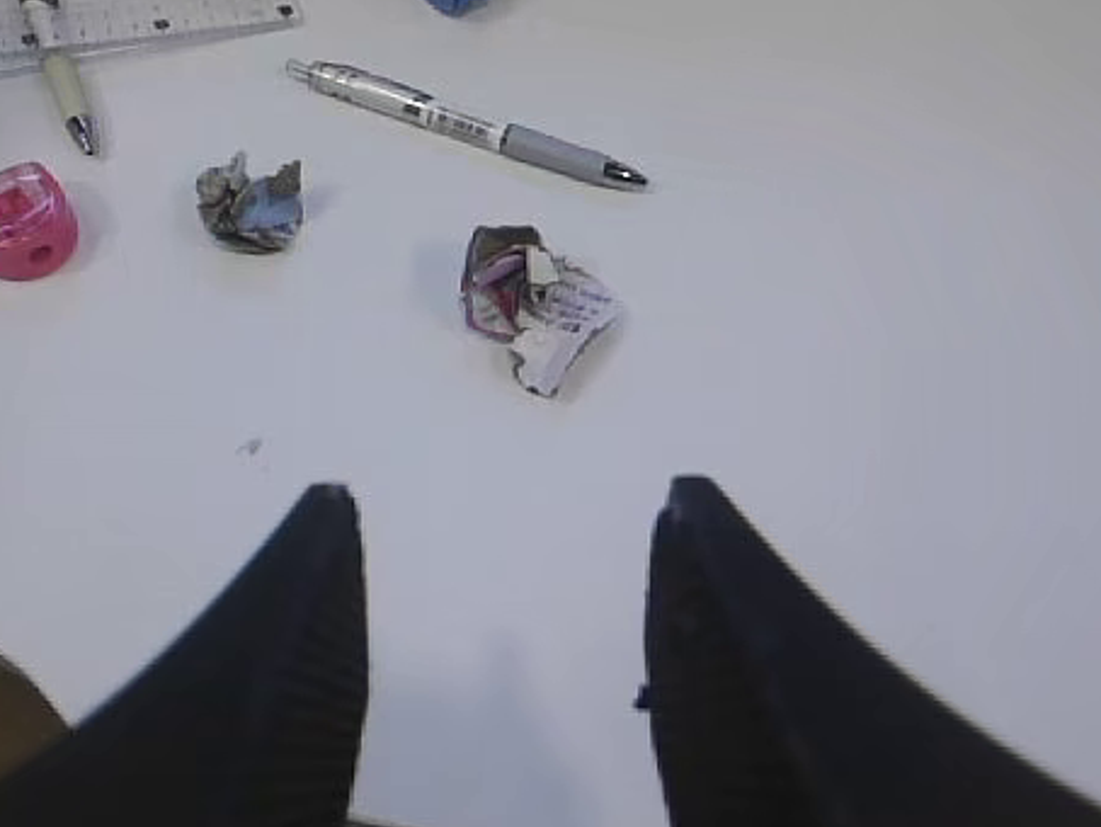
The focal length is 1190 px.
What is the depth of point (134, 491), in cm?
36.4
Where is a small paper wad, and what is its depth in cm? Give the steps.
Location: (532, 299)
Opposite edges: (466, 254), (584, 352)
Size in the image = √((584 − 466)² + (352 − 254)²) = 153 px
True size ≈ 5.0 cm
Distance from the camera = focal length × true size ÷ size in the image = 1190 × 5.0 ÷ 153 = 38.9 cm
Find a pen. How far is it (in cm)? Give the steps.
Location: (343, 81)
Opposite edges: (290, 63), (642, 186)
Size in the image = √((642 − 290)² + (186 − 63)²) = 373 px
True size ≈ 15.0 cm
Distance from the camera = focal length × true size ÷ size in the image = 1190 × 15.0 ÷ 373 = 47.9 cm
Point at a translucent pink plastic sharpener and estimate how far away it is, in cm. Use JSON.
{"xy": [13, 219], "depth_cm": 40.9}
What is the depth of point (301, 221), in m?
0.428
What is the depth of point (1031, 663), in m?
0.331
